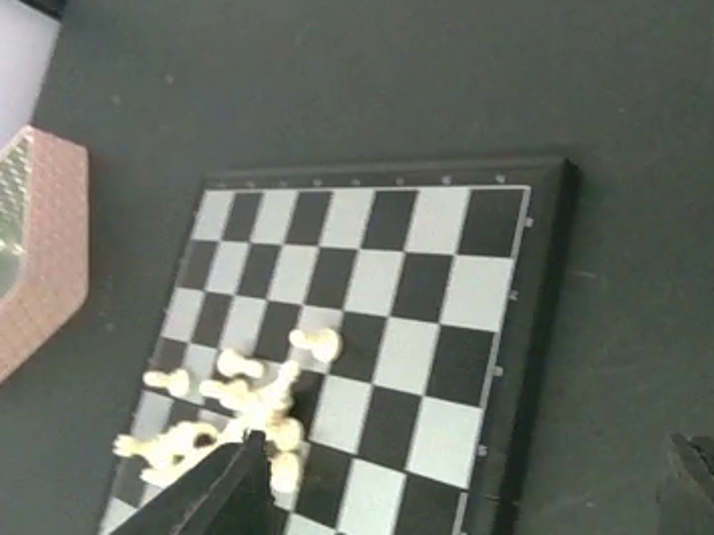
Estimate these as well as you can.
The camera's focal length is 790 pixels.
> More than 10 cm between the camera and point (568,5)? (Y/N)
Y
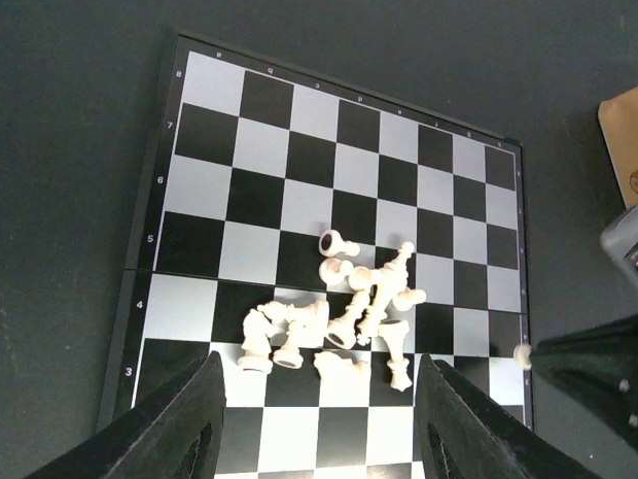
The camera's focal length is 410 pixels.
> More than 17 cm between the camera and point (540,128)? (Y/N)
Y
